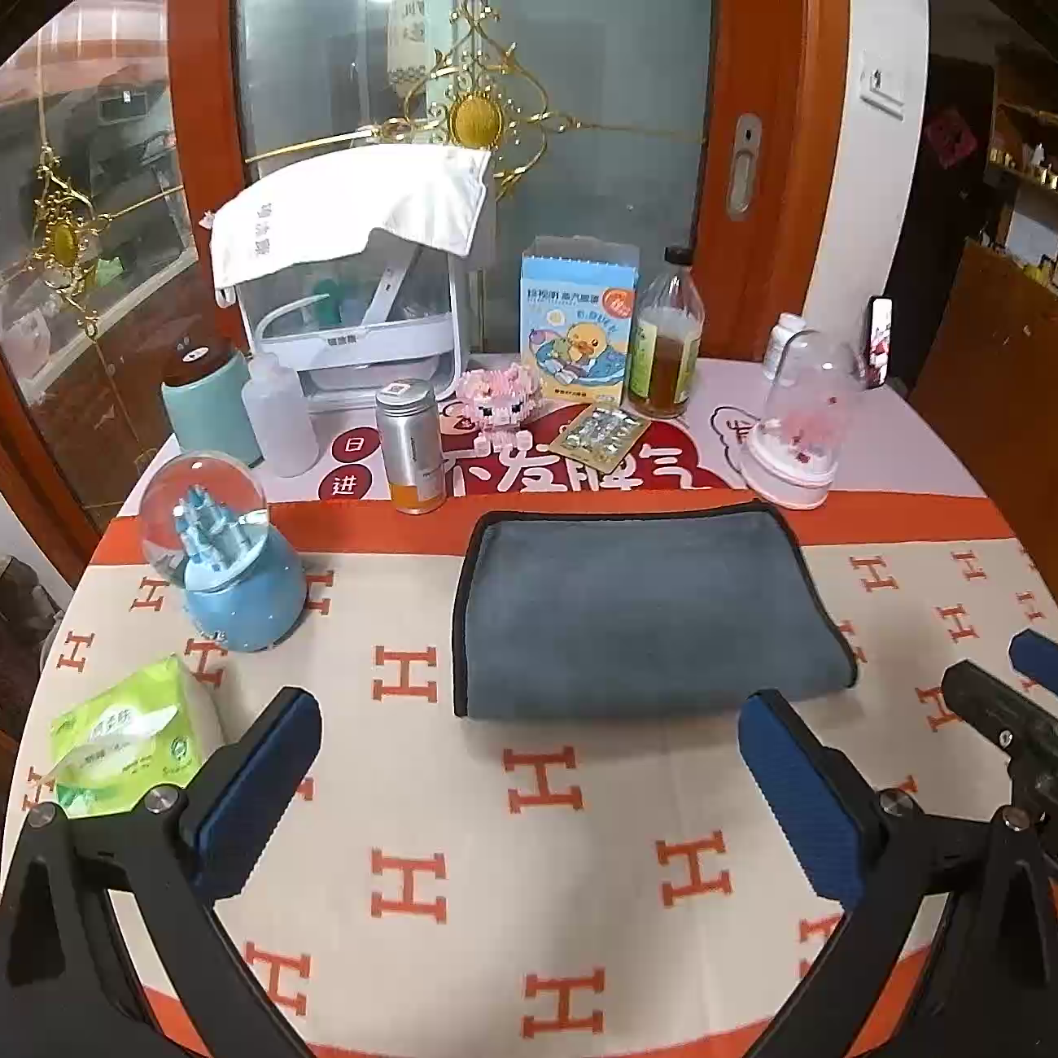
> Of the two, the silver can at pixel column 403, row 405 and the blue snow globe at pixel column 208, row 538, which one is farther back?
silver can
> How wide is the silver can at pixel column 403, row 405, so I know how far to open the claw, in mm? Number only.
50
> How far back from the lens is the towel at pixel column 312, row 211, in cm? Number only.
37.0
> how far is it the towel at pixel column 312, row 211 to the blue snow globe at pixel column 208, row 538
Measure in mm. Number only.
329
